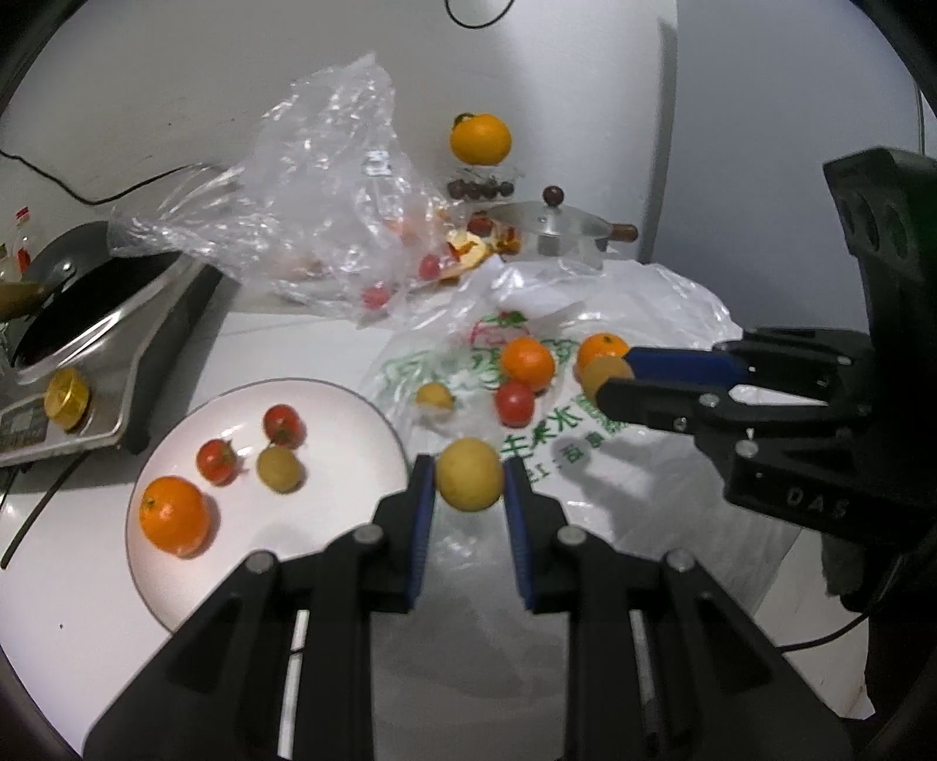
- To get the metal lid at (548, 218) sharp after focusing on the yellow-green fruit at (469, 476), would the focus have to move farther out?
- Yes.
- In pixel coordinates with the origin at the top-left and y increasing downward, which has the larger y value: the metal lid or the yellow-green fruit at (469, 476)?
- The yellow-green fruit.
